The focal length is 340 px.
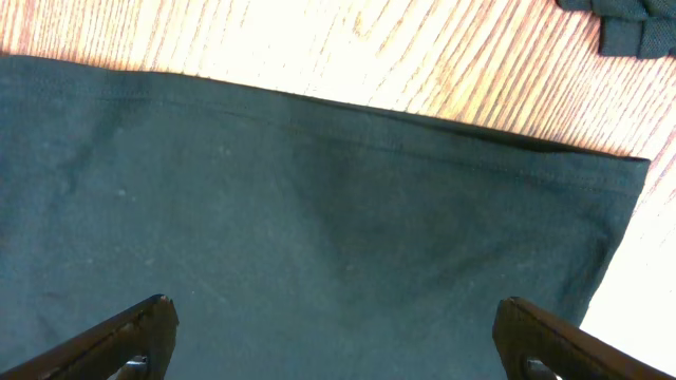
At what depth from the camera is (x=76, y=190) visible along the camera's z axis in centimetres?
23.5

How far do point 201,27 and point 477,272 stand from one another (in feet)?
0.707

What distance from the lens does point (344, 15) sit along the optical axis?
0.609ft

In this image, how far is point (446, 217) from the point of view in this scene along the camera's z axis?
19.4 cm

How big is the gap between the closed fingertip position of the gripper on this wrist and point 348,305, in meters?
0.125

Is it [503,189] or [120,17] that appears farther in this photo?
[120,17]

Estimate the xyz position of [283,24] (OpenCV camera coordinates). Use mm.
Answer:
(-29, -92, 192)

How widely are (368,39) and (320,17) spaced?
0.029 metres

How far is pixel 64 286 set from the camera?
25.2 centimetres

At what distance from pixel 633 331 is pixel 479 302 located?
0.268 feet

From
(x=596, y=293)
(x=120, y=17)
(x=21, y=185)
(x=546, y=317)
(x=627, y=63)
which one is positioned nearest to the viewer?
(x=546, y=317)

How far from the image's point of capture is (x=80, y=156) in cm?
23.0

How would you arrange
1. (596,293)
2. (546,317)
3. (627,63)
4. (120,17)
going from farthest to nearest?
1. (120,17)
2. (596,293)
3. (627,63)
4. (546,317)

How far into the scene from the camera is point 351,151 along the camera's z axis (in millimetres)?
197

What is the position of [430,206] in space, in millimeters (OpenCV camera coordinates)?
(54, 10, 195)

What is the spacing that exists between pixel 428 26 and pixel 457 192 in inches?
3.55

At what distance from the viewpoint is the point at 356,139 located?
0.642ft

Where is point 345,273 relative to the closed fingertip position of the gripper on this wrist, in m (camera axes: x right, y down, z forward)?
(0.007, 0.017, 0.116)

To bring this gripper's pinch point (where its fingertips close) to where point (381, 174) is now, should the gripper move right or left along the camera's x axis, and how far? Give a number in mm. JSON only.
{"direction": "right", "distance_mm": 27}

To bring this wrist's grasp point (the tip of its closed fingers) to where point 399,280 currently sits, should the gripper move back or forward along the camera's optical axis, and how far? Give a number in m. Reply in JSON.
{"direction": "forward", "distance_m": 0.110}

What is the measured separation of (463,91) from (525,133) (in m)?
0.039

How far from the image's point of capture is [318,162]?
0.662 ft

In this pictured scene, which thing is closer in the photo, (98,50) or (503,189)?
(503,189)

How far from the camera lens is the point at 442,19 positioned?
178 millimetres

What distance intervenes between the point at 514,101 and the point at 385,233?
0.100 metres

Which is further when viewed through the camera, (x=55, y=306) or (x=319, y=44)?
(x=55, y=306)

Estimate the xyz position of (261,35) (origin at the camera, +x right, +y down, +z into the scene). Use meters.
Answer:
(-0.042, -0.088, 0.195)
